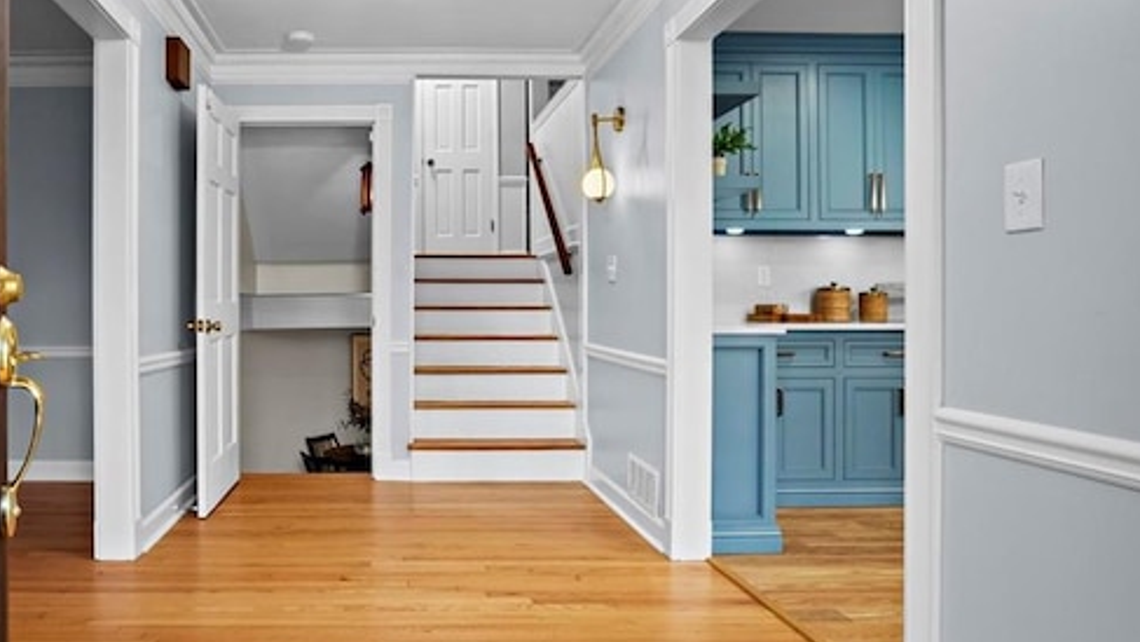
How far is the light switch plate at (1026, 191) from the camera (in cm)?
154.1
